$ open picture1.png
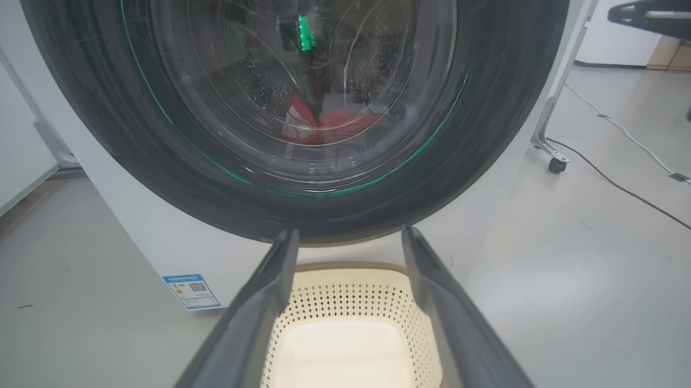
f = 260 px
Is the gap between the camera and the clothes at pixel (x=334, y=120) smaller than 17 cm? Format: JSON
{"value": false}

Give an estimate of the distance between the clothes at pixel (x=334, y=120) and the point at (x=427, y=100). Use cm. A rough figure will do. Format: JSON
{"value_cm": 13}

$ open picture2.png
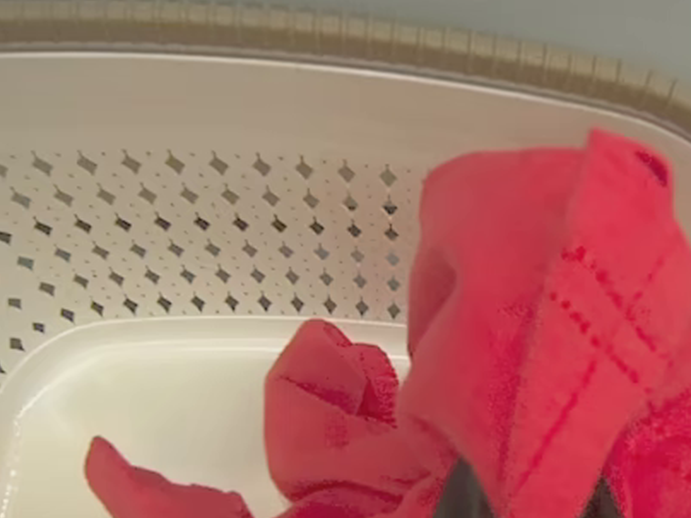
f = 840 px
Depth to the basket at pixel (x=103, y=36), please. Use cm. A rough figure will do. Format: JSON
{"value_cm": 20}

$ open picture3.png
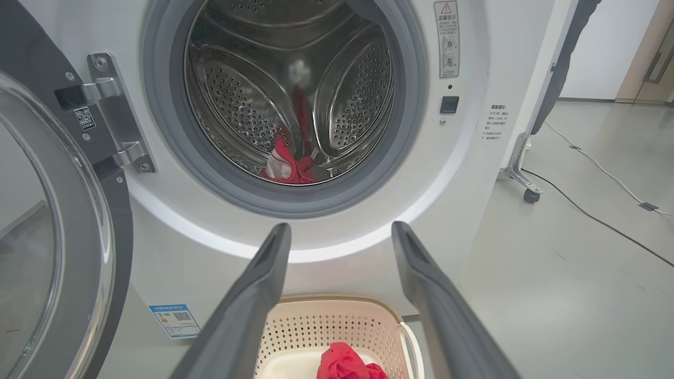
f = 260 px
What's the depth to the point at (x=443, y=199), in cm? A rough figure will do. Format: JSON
{"value_cm": 35}

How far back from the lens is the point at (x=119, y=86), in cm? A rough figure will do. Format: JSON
{"value_cm": 24}

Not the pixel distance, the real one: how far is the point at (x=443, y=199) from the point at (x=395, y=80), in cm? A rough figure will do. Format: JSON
{"value_cm": 17}

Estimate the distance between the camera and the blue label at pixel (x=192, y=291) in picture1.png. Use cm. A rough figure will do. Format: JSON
{"value_cm": 45}

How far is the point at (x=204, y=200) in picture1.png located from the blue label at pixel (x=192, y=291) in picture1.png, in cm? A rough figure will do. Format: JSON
{"value_cm": 23}

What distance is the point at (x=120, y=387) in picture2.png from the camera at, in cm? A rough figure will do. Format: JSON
{"value_cm": 28}

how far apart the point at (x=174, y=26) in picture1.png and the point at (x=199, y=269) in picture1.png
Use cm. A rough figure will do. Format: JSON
{"value_cm": 33}

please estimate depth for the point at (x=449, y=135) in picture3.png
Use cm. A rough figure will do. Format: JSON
{"value_cm": 31}

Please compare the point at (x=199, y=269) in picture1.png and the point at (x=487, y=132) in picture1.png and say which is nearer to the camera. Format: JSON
{"value": "point at (x=487, y=132) in picture1.png"}

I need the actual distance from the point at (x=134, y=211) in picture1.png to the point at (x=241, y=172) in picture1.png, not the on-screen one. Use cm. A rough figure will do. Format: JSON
{"value_cm": 15}

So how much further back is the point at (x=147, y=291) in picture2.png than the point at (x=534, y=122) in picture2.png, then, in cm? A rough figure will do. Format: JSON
{"value_cm": 9}

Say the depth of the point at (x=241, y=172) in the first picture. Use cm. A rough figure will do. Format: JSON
{"value_cm": 32}

